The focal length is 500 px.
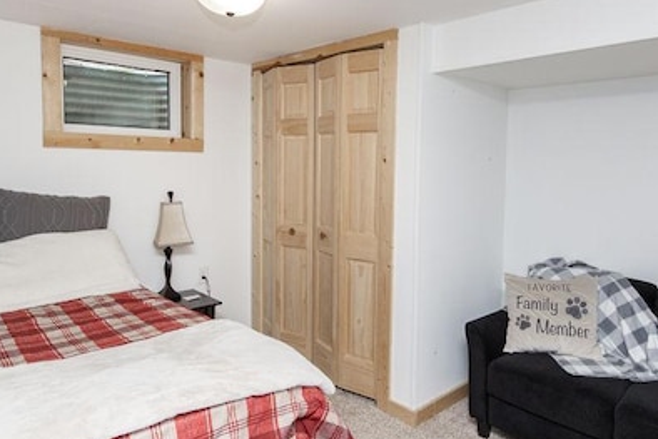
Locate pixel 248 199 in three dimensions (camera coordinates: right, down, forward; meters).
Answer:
(-0.60, -0.16, 3.79)

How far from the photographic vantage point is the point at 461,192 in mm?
2866

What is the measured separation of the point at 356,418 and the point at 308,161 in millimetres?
1558

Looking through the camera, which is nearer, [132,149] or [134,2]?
[134,2]

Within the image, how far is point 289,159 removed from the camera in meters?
3.39

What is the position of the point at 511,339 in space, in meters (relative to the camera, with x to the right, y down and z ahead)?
(0.94, 0.61, 2.55)

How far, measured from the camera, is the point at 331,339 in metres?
3.19

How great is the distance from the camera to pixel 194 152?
3.48 metres

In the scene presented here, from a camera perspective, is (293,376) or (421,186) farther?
(421,186)

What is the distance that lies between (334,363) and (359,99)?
1.61 meters

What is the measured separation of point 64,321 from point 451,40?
7.16ft

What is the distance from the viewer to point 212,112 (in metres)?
3.53

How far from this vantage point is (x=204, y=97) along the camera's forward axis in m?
3.47

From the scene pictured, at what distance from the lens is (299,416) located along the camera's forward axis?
165 centimetres

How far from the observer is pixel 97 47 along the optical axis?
306 centimetres

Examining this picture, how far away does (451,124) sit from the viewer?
2.74m

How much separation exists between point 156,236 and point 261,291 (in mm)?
881

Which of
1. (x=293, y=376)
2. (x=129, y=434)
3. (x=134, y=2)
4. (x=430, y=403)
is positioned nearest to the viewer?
(x=129, y=434)

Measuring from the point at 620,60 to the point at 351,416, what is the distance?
7.49 feet

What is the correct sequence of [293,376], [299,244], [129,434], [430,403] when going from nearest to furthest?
[129,434]
[293,376]
[430,403]
[299,244]

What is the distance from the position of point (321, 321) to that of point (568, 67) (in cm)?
208

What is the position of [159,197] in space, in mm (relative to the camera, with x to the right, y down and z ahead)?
(-1103, -149, 3362)

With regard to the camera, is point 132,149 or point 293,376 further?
point 132,149
